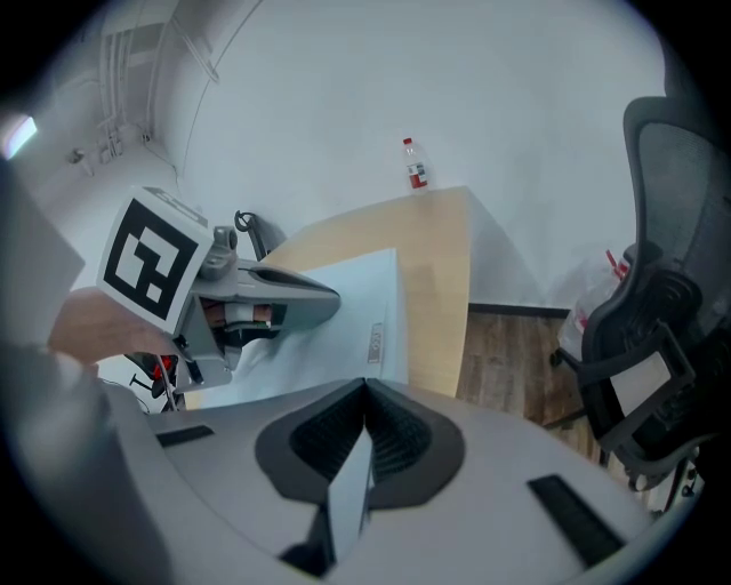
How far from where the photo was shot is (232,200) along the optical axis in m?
1.22

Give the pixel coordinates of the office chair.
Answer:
(657, 344)

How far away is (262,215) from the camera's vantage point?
3.969 feet

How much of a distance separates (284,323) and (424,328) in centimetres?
15.9

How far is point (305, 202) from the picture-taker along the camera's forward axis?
3.197 feet

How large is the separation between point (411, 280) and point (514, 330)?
964mm

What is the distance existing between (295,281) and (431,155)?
2.403ft

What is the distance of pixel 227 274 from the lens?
0.343 feet

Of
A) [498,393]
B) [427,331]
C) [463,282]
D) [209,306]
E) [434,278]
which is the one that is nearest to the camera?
[209,306]

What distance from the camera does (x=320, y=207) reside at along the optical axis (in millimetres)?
960

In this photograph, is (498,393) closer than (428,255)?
No

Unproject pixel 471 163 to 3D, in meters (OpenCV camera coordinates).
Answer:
(0.394, -0.495, 0.511)

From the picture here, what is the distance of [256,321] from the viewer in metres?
0.12

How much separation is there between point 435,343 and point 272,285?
0.18m

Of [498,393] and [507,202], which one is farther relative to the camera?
[498,393]

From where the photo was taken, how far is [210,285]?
0.294ft

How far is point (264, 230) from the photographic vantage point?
4.362 feet

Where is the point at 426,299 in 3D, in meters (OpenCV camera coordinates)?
(0.084, 0.011, 0.240)
